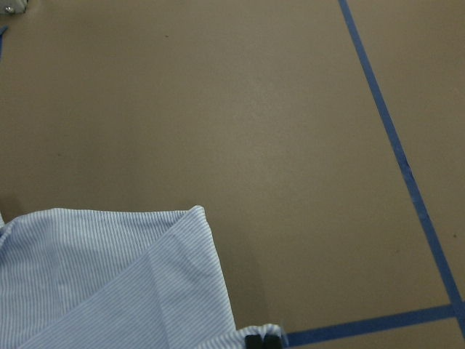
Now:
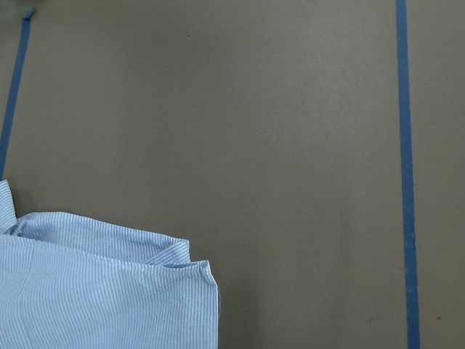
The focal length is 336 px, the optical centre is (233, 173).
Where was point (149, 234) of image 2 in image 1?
[160, 213]
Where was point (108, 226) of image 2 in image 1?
[113, 213]
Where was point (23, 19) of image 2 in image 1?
out of view
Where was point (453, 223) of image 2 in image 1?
[437, 154]
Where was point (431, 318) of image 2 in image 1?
[449, 237]
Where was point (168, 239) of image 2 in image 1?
[181, 213]
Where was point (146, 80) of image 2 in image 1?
[132, 76]
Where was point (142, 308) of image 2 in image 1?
[167, 288]
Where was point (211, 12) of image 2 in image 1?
[184, 18]
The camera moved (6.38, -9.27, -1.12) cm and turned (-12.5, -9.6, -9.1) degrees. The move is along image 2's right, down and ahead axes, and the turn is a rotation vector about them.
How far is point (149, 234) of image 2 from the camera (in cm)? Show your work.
In image 1: (160, 213)
Lens distortion: small
With the camera's turn undone = (160, 213) rotated by (12.5, 9.6, 9.1) degrees = (218, 132)
Shift in y = 132 - 234 = -102 px
Pixels from centre = 132 - 173 = -41 px
Depth = (focal length · move down - pixels from centre · move ahead) / shift = (336 · (-9.27) - (-41) · (-1.12)) / (-102) = (-3114.72 - 45.92) / (-102) = -3160.64 / (-102) = 31.0 cm
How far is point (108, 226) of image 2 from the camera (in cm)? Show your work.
In image 1: (113, 213)
Lens distortion: small
With the camera's turn undone = (113, 213) rotated by (12.5, 9.6, 9.1) degrees = (174, 125)
Shift in y = 125 - 226 = -101 px
Pixels from centre = 125 - 173 = -48 px
Depth = (focal length · move down - pixels from centre · move ahead) / shift = (336 · (-9.27) - (-48) · (-1.12)) / (-101) = (-3114.72 - 53.76) / (-101) = -3168.48 / (-101) = 31.4 cm
